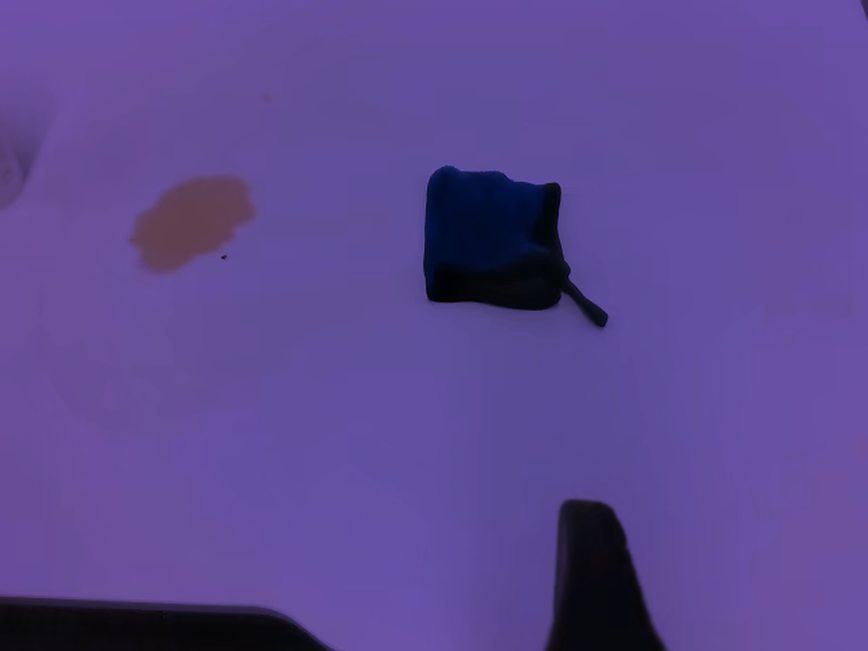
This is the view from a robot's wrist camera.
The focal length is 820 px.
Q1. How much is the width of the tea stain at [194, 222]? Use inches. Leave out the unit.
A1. 3.5

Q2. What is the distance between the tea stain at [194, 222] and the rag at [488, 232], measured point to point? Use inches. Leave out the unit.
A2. 8.6

